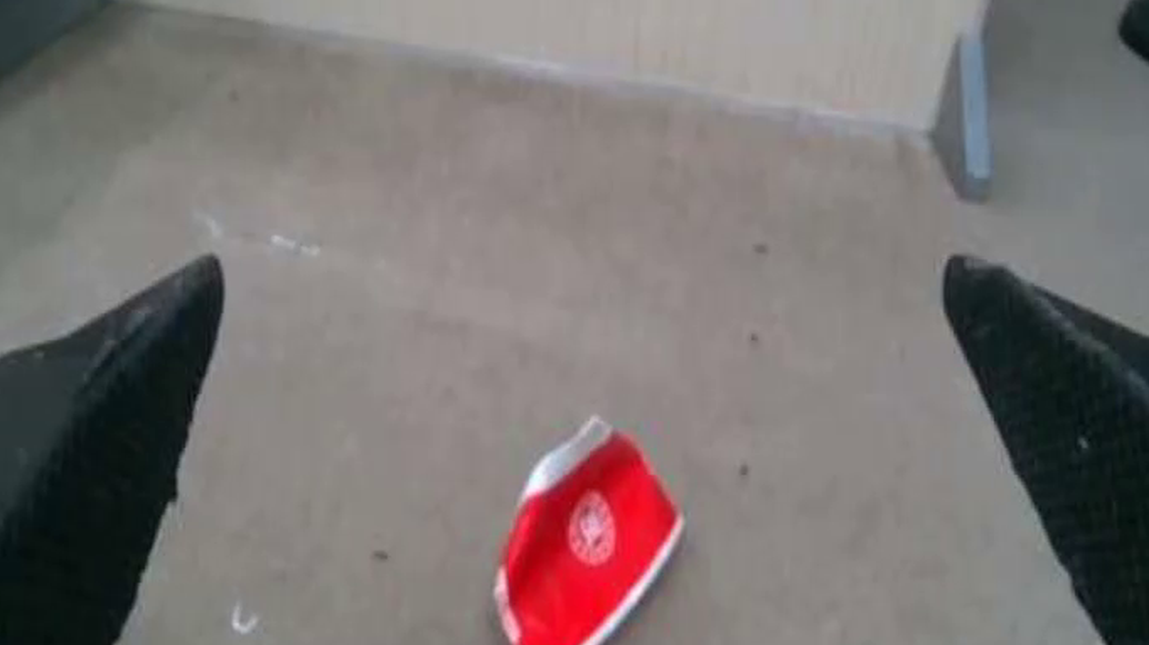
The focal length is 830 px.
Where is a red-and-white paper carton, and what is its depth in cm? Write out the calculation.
Location: (595, 531)
Edges: (502, 626), (649, 469)
Apparent size = √((649 - 502)² + (626 - 469)²) = 215 px
Real size ≈ 14.4 cm
Distance = focal length · real size / apparent size = 830 · 14.4 / 215 = 55.6 cm
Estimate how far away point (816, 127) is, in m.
1.093
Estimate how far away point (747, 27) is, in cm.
109.7
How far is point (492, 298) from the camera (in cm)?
78.8
